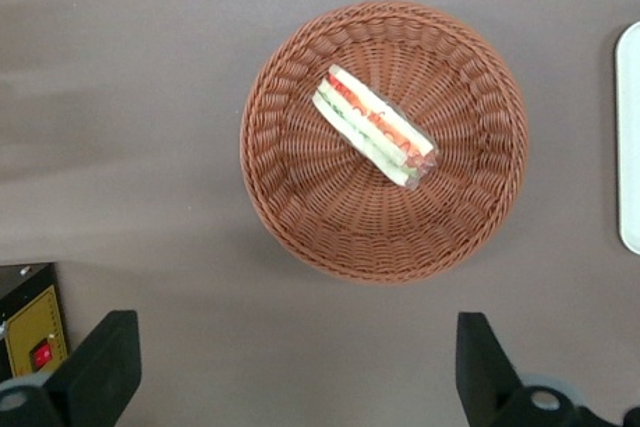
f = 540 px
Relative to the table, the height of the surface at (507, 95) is 0.06 m.
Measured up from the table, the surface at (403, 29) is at 0.04 m.
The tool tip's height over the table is 0.45 m.
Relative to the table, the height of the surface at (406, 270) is 0.05 m.
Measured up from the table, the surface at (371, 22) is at 0.05 m.
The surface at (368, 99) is 0.07 m above the table.
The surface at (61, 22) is 0.00 m above the table.
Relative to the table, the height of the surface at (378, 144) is 0.11 m.
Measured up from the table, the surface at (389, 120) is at 0.10 m.
